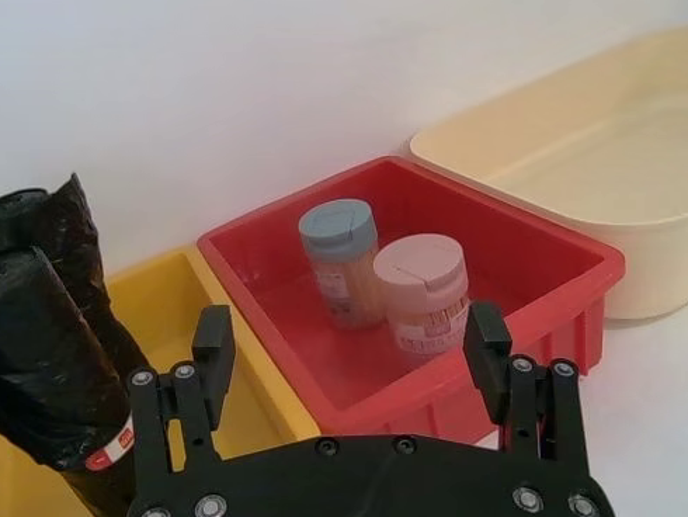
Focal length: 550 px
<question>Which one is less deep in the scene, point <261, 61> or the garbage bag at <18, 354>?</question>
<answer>The garbage bag at <18, 354></answer>
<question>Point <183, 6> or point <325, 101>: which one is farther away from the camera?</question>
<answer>Point <325, 101></answer>
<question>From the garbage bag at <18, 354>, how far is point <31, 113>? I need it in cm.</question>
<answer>~21.3 centimeters</answer>
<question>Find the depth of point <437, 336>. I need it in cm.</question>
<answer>~29.3 centimeters</answer>
